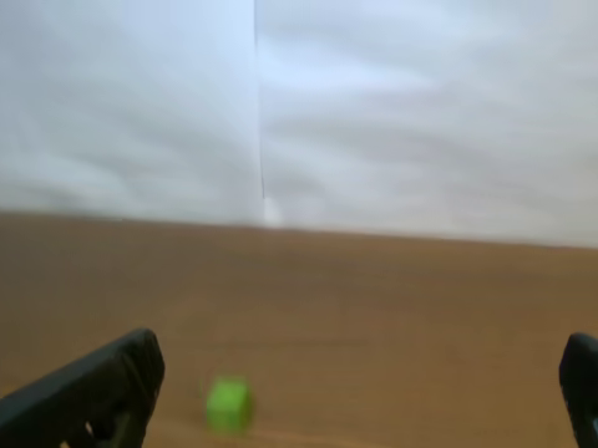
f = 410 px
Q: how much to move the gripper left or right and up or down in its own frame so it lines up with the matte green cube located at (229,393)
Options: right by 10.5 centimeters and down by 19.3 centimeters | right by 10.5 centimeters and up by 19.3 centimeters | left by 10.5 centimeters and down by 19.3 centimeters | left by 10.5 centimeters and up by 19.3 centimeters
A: left by 10.5 centimeters and down by 19.3 centimeters
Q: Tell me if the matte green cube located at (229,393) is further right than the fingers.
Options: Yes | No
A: No
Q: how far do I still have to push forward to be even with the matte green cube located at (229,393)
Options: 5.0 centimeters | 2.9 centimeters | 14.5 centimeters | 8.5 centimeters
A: 14.5 centimeters
